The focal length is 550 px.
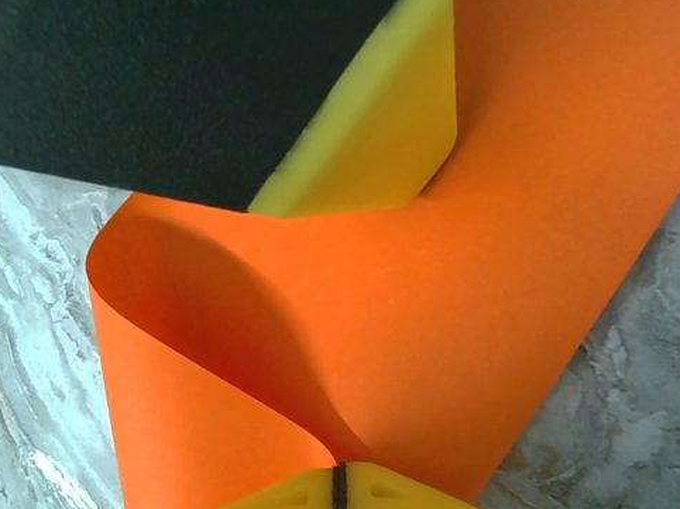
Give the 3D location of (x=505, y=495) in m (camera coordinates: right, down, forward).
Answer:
(0.028, 0.041, 0.091)

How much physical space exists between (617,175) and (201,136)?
63 mm

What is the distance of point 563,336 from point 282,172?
0.052 m

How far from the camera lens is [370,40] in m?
0.061

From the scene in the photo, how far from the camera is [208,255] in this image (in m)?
0.111

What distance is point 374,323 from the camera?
0.098 m

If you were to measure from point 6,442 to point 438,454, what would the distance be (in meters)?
0.117

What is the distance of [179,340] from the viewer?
109mm

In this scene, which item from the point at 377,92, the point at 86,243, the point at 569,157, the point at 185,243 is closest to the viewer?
the point at 377,92

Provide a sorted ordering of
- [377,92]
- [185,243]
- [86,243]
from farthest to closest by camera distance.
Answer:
[86,243] → [185,243] → [377,92]

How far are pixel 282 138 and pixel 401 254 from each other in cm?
4.1

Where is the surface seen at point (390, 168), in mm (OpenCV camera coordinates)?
(7, -13, 82)

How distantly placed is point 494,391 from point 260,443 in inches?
1.69

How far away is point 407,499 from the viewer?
75 mm

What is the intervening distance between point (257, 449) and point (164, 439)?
0.062 ft

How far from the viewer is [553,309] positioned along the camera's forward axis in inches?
3.44

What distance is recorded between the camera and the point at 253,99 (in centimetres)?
5.8

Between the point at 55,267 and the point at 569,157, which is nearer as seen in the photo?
the point at 569,157

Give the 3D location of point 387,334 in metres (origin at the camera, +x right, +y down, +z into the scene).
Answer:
(0.008, 0.014, 0.097)

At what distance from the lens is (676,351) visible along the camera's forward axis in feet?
0.272

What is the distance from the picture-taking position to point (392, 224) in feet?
0.324

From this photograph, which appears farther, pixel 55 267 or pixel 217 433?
pixel 55 267

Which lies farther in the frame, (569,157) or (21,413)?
(21,413)
